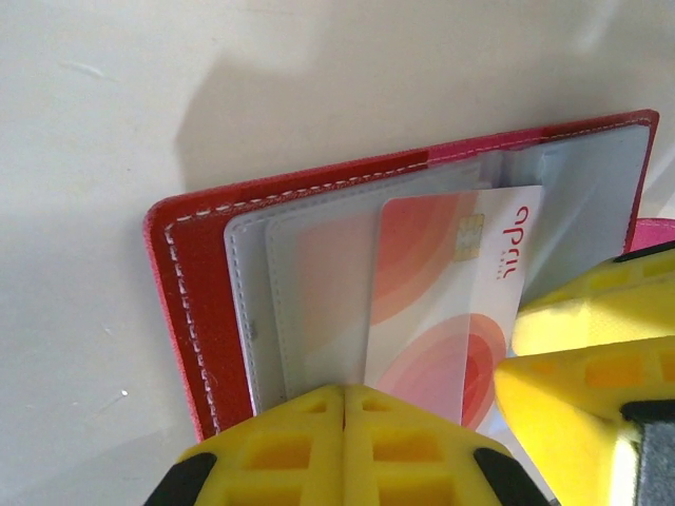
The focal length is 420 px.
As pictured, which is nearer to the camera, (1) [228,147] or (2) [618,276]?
(1) [228,147]

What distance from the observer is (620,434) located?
69mm

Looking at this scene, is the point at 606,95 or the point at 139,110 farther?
the point at 606,95

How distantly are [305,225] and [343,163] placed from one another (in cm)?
1.6

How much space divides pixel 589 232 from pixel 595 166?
2.2 centimetres

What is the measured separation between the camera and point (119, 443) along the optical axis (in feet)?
0.248

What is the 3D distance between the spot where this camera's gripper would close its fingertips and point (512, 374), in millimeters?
39

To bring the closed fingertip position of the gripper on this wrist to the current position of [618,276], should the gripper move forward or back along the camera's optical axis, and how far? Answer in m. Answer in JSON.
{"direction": "forward", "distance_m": 0.021}

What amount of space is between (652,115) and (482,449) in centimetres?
13.8

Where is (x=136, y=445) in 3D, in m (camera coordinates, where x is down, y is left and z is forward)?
(0.036, 0.038, 0.077)

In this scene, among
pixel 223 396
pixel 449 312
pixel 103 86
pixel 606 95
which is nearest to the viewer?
pixel 103 86

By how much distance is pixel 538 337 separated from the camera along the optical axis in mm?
120

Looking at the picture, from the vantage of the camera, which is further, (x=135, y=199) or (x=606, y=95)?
(x=606, y=95)

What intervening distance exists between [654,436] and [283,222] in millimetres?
69

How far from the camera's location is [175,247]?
0.066 metres

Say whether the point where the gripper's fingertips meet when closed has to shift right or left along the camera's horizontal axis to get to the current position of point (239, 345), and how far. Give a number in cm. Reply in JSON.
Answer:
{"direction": "left", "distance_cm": 2.0}

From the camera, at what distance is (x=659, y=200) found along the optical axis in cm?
16.7

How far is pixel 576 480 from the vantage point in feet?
0.252

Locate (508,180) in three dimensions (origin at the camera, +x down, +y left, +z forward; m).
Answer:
(-0.018, -0.043, 0.103)

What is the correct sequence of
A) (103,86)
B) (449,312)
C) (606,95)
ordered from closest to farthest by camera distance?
1. (103,86)
2. (449,312)
3. (606,95)

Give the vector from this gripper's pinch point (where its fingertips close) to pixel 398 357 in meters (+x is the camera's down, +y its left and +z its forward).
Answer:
(-0.010, -0.013, 0.005)

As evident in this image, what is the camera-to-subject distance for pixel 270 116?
71 millimetres

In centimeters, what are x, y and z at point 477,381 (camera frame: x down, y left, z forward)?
(3.7, -4.1, 12.0)

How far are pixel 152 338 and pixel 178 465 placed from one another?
22mm

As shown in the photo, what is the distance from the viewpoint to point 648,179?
0.510ft

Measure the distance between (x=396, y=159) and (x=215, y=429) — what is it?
6.5 centimetres

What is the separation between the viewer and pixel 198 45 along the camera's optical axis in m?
0.062
